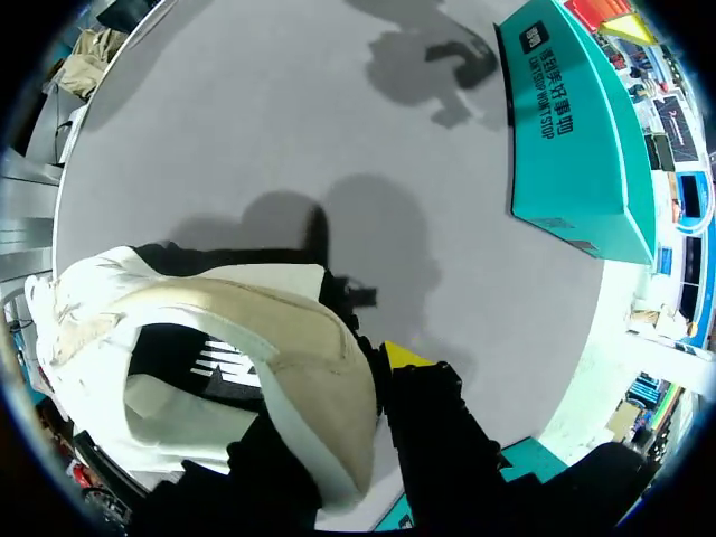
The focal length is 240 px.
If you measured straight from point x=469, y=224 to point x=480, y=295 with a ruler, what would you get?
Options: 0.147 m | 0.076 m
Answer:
0.076 m
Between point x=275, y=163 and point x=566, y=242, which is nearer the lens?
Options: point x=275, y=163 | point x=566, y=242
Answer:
point x=275, y=163
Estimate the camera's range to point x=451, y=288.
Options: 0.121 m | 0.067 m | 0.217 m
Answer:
0.217 m
